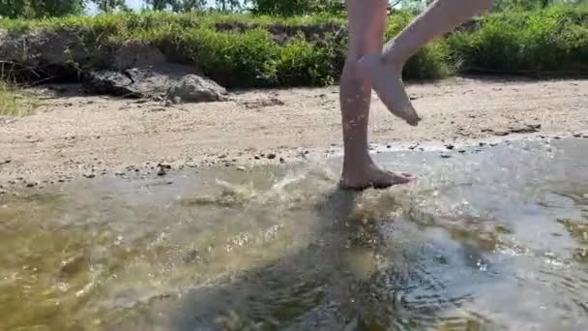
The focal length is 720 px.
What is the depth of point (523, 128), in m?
4.434
